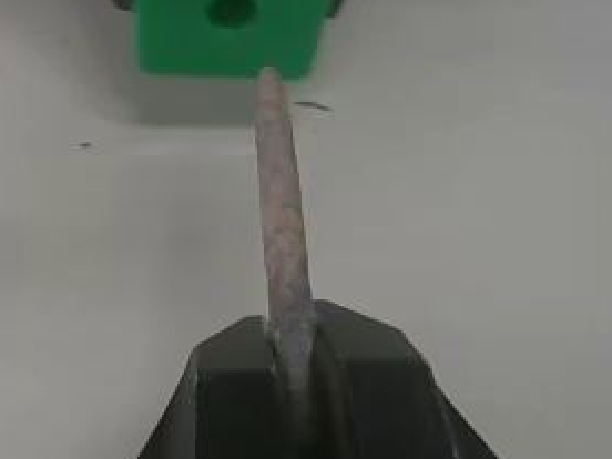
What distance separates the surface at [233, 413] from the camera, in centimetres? 7.1 cm
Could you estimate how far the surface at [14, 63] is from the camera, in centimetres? 14.3 cm
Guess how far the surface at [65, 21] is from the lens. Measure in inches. 5.8 in
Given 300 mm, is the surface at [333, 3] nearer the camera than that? Yes
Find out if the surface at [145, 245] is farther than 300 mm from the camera No
